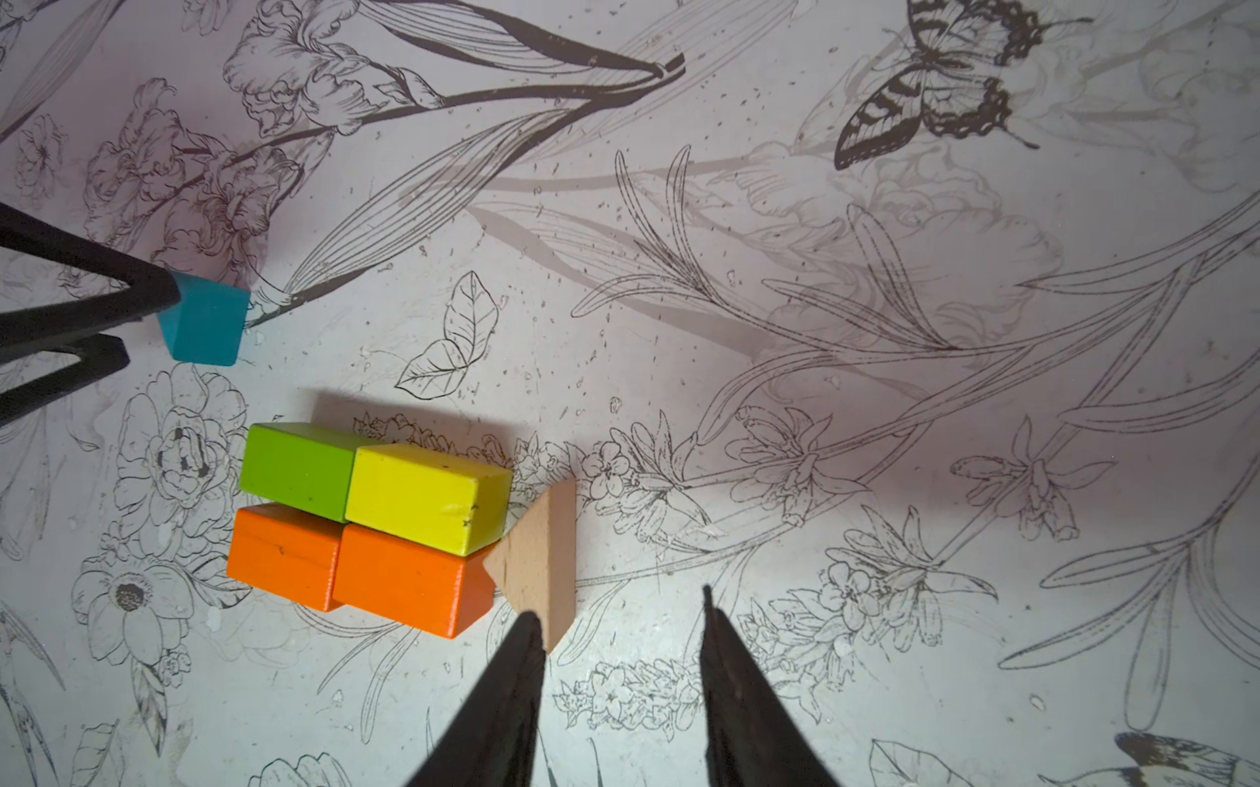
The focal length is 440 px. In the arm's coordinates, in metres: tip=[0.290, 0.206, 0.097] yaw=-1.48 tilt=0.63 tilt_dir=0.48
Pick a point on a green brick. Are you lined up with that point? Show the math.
Green brick: pixel (299, 457)
Where the gripper would land if it went straight down: (680, 544)
Error right in the image ≈ -0.163 m
Error up in the image ≈ 0.032 m
Image right, in the arm's axes = (cos(yaw), sin(yaw)) = (cos(-1.48), sin(-1.48)) = (0.091, -0.996)
Image up, in the arm's axes = (-sin(yaw), cos(yaw)) = (0.996, 0.091)
Move = error right × image right + error up × image up = -0.163 × (0.091, -0.996) + 0.032 × (0.996, 0.091) = (0.017, 0.165) m
Goal = tip + move = (0.290, 0.206) + (0.017, 0.165) = (0.307, 0.371) m
Distance to move = √(0.017² + 0.165²) = 0.166 m
Lined up (within 0.02 m)? 0.166 ≥ 0.02, so no
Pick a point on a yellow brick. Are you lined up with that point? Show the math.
Yellow brick: pixel (426, 496)
Where the gripper would land if it went straight down: (680, 544)
Error right in the image ≈ -0.098 m
Error up in the image ≈ 0.018 m
Image right, in the arm's axes = (cos(yaw), sin(yaw)) = (cos(-1.48), sin(-1.48)) = (0.091, -0.996)
Image up, in the arm's axes = (-sin(yaw), cos(yaw)) = (0.996, 0.091)
Move = error right × image right + error up × image up = -0.098 × (0.091, -0.996) + 0.018 × (0.996, 0.091) = (0.009, 0.099) m
Goal = tip + move = (0.290, 0.206) + (0.009, 0.099) = (0.299, 0.305) m
Distance to move = √(0.009² + 0.099²) = 0.099 m
Lined up (within 0.02 m)? 0.099 ≥ 0.02, so no
